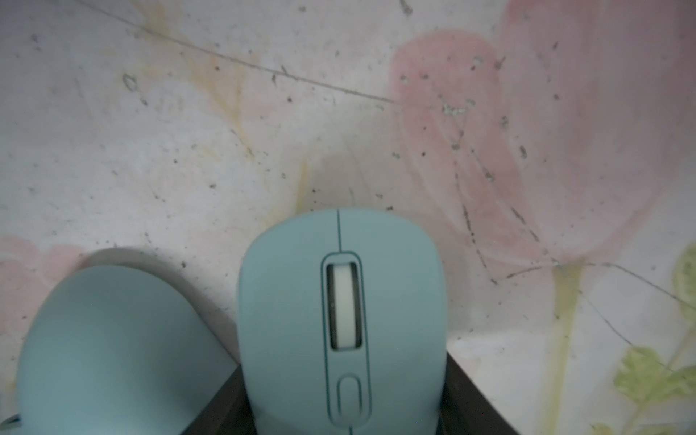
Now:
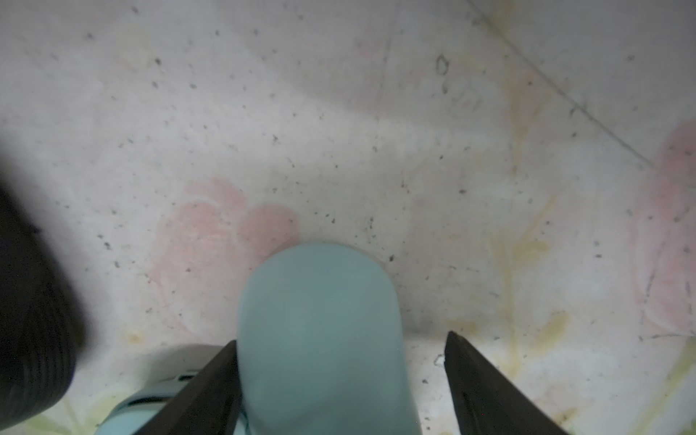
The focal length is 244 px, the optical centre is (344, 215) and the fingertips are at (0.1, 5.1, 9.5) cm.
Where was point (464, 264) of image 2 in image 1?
[255, 252]
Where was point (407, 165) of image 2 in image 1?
[150, 177]
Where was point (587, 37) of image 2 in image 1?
[247, 6]
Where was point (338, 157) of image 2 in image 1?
[88, 189]
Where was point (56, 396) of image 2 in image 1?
out of view
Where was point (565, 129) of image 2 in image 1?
[277, 97]
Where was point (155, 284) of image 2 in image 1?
[5, 335]
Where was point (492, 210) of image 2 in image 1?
[250, 195]
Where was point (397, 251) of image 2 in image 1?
[185, 257]
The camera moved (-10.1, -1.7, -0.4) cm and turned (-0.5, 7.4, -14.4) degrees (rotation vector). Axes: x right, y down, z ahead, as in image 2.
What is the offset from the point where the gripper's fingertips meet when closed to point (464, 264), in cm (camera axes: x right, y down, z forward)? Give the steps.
Match in image 1: (255, 252)
Lens distortion: small
Corrected for the turn = (255, 252) rotated by (0.5, -7.4, 14.4) degrees = (211, 223)
Shift in x = 211 − 464 = -253 px
Pixels from centre = 211 − 344 = -133 px
Depth = (focal length × move right − pixels from centre × move ahead) ÷ shift = (244 × (-10.1) − (-133) × (-0.4)) ÷ (-253) = (-2464.4 − 53.2) ÷ (-253) = -2517.6 ÷ (-253) = 10.0 cm
Right of the camera = (x − centre x) × depth ÷ focal length = (464 − 344) × 10.0 ÷ 244 = 4.9 cm
Down from the camera = (y − centre y) × depth ÷ focal length = (264 − 215) × 10.0 ÷ 244 = 2.0 cm
Offset = (right, down, depth) − fingertips = (4.9, 2.0, 10.0) − (0.1, 5.1, 9.5) = (4.8, -3.1, 0.5) cm
Is that point where the fingertips would close? no
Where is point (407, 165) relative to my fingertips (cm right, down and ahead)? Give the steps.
Match in image 1: (150, 177)
Lens distortion: small
Corrected for the turn = (150, 177) rotated by (0.5, -7.4, 14.4) degrees = (111, 113)
Shift in x = 111 − 407 = -296 px
Pixels from centre = 111 − 344 = -233 px
Depth = (focal length × move right − pixels from centre × move ahead) ÷ shift = (244 × (-10.1) − (-233) × (-0.4)) ÷ (-296) = (-2464.4 − 93.2) ÷ (-296) = -2557.6 ÷ (-296) = 8.6 cm
Right of the camera ≈ 2.2 cm
Down from the camera ≈ -1.6 cm
Offset = (right, down, depth) − fingertips = (2.2, -1.6, 8.6) − (0.1, 5.1, 9.5) = (2.1, -6.7, -0.9) cm
Is that point where the fingertips would close? no
